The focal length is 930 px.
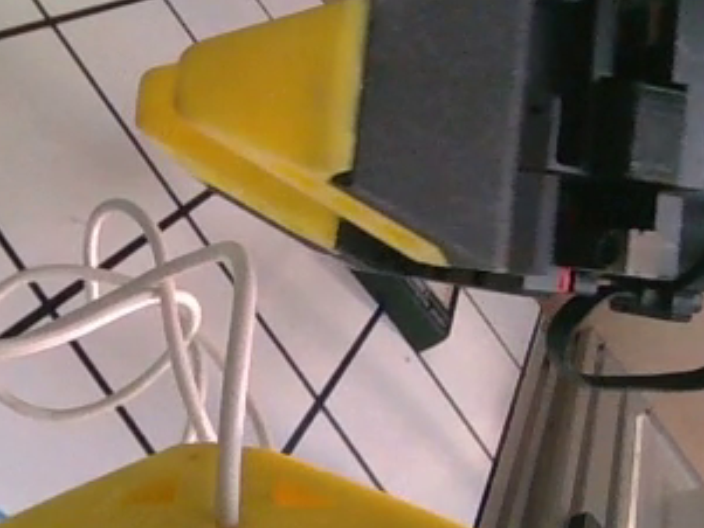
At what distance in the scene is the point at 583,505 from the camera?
1.852ft

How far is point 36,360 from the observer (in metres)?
0.288

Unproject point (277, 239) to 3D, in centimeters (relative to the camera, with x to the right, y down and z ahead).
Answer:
(-3.6, -1.2, 44.0)

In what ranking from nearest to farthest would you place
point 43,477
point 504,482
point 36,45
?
point 43,477 → point 36,45 → point 504,482

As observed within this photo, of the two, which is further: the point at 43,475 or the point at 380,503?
the point at 43,475

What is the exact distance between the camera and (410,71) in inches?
6.64

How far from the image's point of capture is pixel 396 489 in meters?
0.422

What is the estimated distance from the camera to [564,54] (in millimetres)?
185

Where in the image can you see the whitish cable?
(66, 337)

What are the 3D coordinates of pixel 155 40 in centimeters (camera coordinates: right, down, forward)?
(-9.5, -10.9, 43.6)

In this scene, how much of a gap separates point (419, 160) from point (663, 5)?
60 millimetres

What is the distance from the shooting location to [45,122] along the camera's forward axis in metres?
0.344

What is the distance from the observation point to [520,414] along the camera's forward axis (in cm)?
55.7

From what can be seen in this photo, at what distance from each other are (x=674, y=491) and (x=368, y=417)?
13.90 inches

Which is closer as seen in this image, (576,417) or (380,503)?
(380,503)

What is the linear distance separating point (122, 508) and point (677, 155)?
5.54 inches

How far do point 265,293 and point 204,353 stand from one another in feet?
0.208

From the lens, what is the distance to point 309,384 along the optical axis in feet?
1.336
